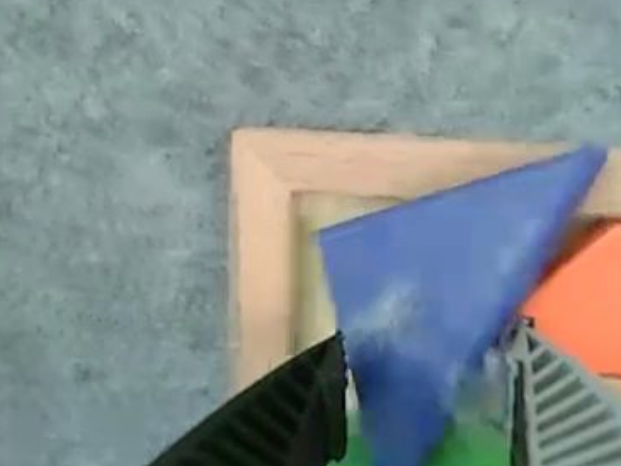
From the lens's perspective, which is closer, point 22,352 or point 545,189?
point 545,189

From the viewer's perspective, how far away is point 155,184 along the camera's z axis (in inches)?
5.53

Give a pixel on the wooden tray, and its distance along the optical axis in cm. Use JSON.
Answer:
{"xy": [257, 249], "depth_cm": 13.1}

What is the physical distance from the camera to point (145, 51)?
136 millimetres

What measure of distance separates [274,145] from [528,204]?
0.042 metres

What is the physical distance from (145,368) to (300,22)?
2.76 inches

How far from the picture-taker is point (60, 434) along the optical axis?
6.15 inches

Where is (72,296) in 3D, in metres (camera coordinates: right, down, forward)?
(-0.044, 0.012, 0.149)

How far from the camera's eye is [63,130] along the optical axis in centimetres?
14.2

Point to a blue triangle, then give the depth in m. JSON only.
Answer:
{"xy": [432, 272], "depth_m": 0.120}

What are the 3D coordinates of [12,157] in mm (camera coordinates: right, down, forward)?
(-53, -14, 145)

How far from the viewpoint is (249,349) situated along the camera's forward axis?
0.136 m

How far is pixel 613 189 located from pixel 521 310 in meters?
0.024

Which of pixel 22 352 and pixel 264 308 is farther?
pixel 22 352

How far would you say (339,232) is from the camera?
0.127 m

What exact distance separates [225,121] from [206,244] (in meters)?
0.022

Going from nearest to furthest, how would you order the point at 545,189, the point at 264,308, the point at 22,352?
the point at 545,189 → the point at 264,308 → the point at 22,352

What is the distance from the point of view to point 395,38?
12.6 centimetres

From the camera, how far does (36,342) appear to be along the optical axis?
0.153 meters
